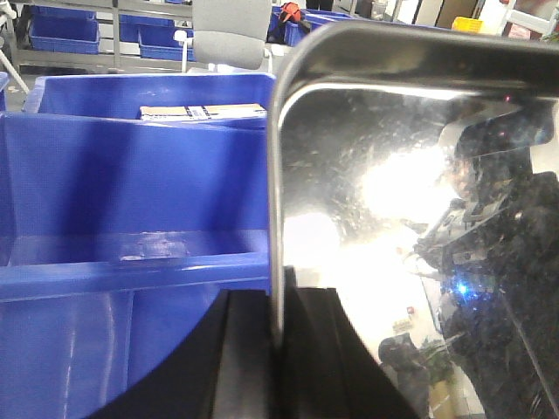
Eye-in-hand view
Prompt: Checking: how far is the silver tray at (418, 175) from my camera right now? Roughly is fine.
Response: roughly 20cm

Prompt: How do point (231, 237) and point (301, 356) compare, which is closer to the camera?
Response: point (301, 356)

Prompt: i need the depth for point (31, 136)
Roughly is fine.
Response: roughly 50cm

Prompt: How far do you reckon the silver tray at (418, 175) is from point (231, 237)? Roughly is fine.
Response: roughly 45cm

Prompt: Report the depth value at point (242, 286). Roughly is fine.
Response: roughly 34cm

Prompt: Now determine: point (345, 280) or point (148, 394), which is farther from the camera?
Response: point (345, 280)

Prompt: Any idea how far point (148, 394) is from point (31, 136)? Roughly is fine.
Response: roughly 51cm

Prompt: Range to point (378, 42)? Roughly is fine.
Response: roughly 16cm

